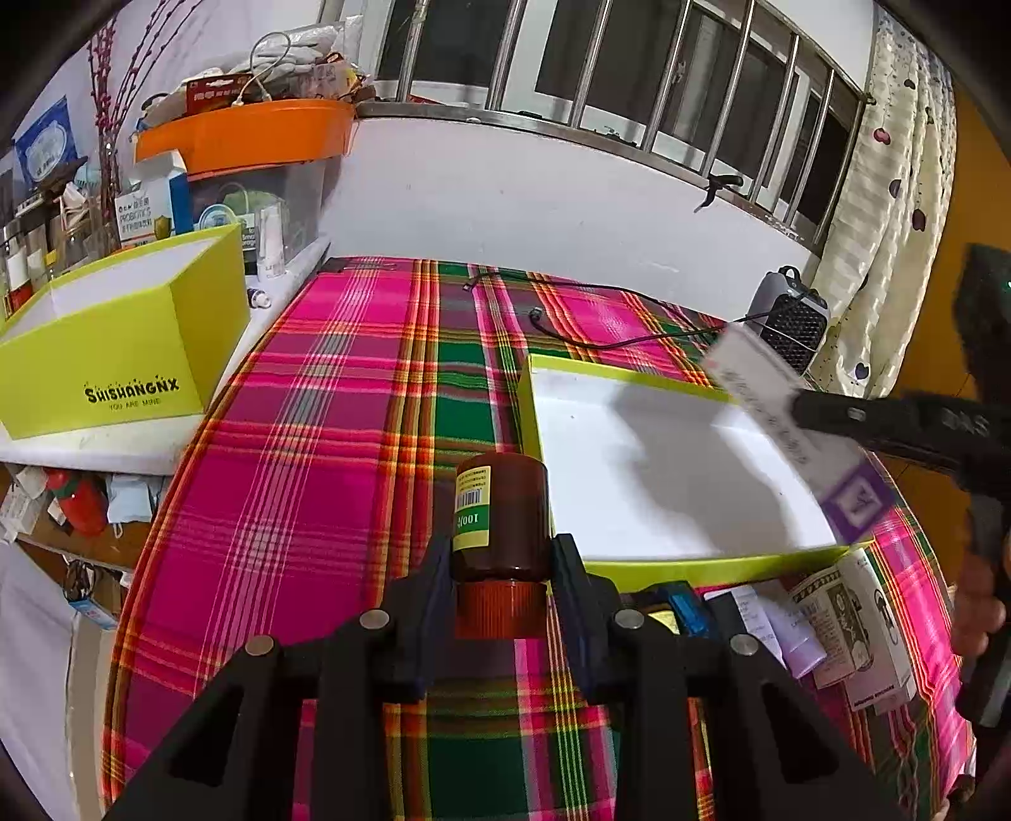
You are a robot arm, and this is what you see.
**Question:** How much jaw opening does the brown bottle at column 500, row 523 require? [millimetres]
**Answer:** I'd say 29 mm.

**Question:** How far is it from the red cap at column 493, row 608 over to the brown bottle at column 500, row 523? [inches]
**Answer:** Somewhere around 1.0 in.

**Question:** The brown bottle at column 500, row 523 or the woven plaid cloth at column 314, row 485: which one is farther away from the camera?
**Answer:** The woven plaid cloth sits farther back.

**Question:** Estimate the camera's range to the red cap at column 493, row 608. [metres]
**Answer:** Looks like 0.104 m.

